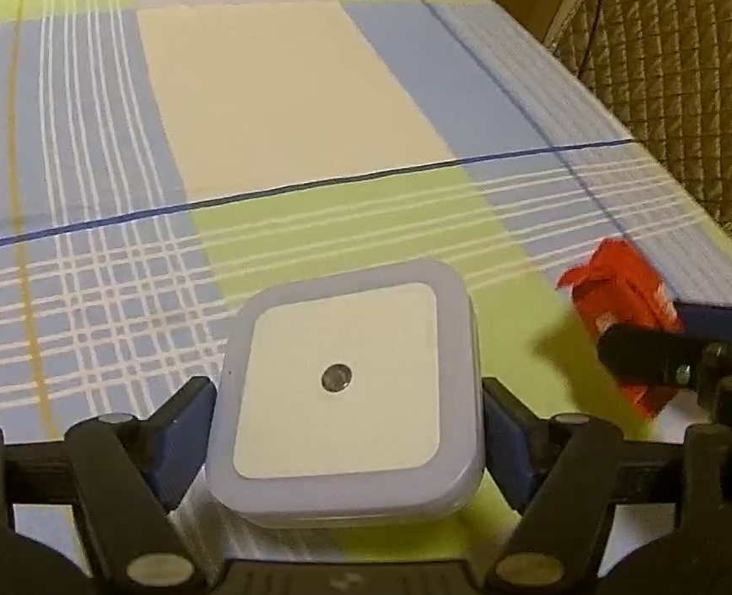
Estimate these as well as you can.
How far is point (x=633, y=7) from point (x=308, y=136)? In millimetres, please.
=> about 688 millimetres
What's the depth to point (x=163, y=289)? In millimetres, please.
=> about 237 millimetres
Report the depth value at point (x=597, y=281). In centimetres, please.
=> about 21.7 centimetres
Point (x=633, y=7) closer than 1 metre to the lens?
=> yes
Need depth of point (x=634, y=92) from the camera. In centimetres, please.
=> about 80.6 centimetres
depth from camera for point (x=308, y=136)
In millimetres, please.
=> about 315 millimetres
